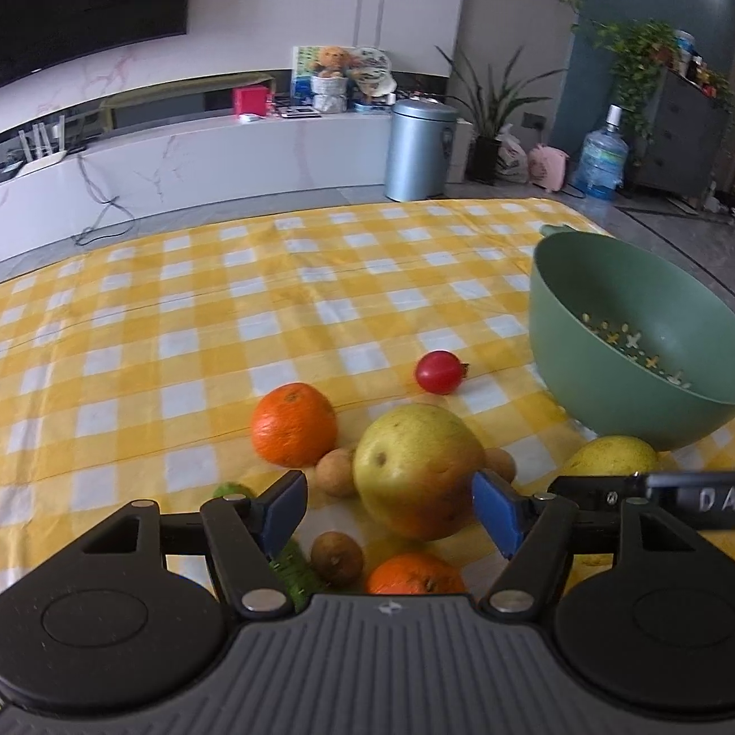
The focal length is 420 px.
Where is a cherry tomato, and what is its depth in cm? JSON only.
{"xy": [439, 371], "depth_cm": 26.3}
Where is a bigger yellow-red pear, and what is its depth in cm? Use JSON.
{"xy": [419, 470], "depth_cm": 16.2}
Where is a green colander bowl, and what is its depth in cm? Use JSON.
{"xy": [586, 390], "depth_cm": 22.9}
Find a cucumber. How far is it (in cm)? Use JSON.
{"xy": [290, 570], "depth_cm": 14.9}
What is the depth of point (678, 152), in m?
2.104
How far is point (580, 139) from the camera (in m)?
2.146
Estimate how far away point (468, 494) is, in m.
0.166
